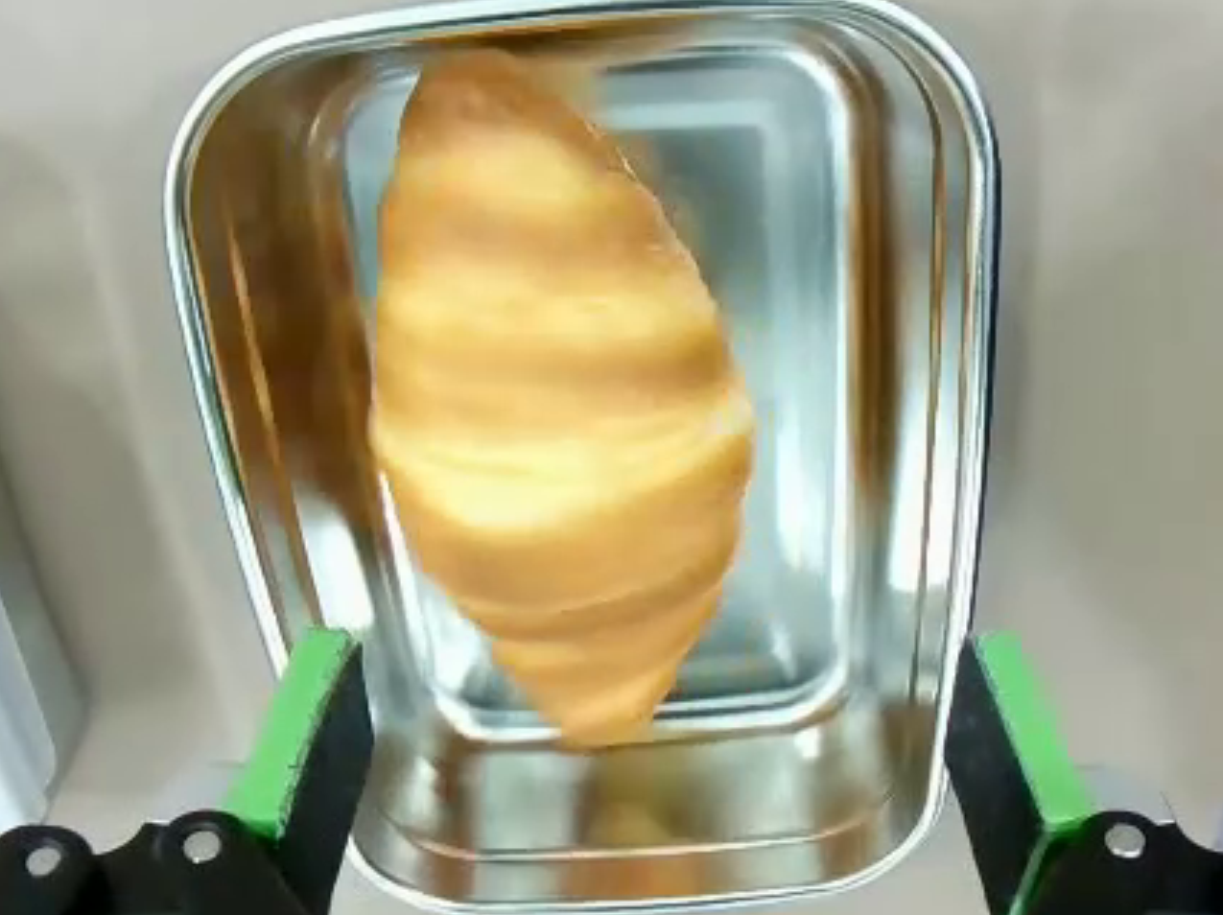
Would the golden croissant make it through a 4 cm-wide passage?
no
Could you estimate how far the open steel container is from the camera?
17.8 cm
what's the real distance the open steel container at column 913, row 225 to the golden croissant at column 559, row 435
7.1 cm
